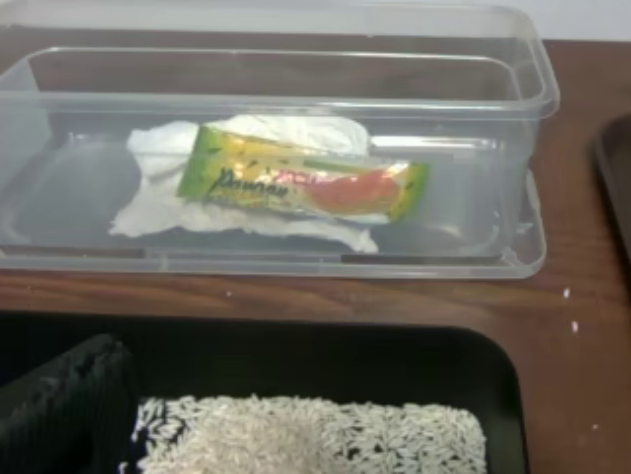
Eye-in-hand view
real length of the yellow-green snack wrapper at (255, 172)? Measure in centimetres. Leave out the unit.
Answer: 11.4
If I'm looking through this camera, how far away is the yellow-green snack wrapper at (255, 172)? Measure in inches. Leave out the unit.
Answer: 12.4
